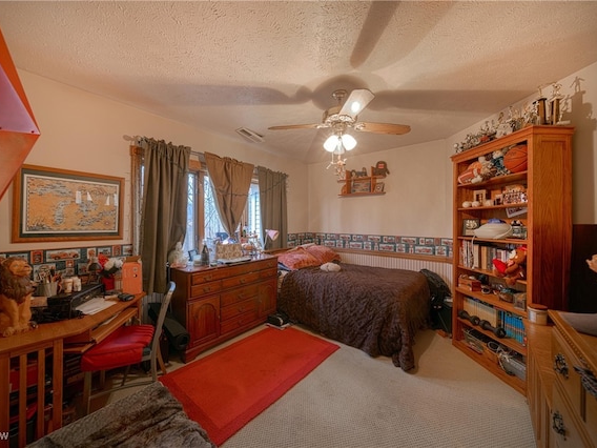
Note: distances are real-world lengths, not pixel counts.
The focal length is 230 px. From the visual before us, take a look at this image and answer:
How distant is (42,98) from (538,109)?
391 centimetres

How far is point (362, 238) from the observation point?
164 inches

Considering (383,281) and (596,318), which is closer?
(596,318)

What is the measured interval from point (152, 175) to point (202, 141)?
2.71 feet

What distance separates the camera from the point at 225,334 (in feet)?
8.32

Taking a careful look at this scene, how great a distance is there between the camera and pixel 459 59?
1.72 metres

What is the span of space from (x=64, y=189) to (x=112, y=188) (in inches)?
13.4

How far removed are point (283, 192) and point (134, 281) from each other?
256 centimetres

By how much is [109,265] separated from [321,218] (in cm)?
341

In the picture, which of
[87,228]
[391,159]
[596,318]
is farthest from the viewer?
[391,159]

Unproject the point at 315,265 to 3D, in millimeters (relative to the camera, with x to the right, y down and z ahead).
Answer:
(235, 612, 3461)

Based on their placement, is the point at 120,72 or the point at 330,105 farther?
the point at 330,105

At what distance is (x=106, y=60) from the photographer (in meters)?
1.59

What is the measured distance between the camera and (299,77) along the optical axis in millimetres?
1839

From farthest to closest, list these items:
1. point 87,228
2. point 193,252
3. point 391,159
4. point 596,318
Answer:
point 391,159 → point 193,252 → point 87,228 → point 596,318

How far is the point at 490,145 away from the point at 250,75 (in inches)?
86.7

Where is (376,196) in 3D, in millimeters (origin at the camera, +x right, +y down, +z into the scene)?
(1295, -466, 4027)

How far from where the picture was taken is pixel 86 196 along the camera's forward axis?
1.97m

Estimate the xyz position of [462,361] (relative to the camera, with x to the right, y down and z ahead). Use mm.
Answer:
(1573, 1326, 2352)

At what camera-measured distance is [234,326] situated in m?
2.64

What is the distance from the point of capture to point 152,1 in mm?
1182

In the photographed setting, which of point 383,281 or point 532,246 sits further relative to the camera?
point 383,281

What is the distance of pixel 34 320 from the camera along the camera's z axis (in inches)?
53.9
